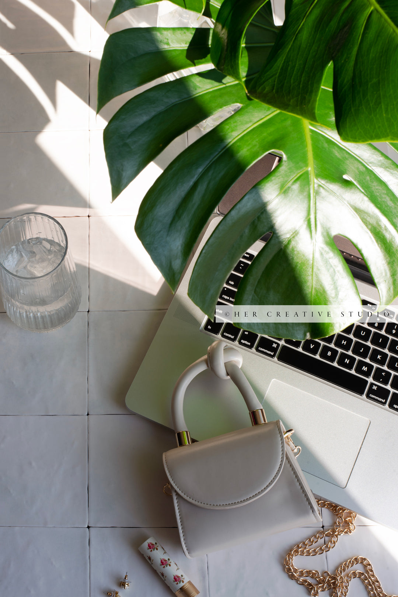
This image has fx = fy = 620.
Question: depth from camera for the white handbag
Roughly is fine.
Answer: 22 inches

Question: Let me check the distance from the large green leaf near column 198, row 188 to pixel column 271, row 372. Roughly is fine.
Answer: 10 inches

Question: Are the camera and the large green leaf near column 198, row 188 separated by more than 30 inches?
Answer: no

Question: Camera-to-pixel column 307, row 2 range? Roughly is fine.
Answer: 14 inches

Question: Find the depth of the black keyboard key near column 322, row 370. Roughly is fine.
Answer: 25 inches

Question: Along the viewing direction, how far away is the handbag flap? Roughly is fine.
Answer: 22 inches

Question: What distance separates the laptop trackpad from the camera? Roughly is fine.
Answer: 24 inches

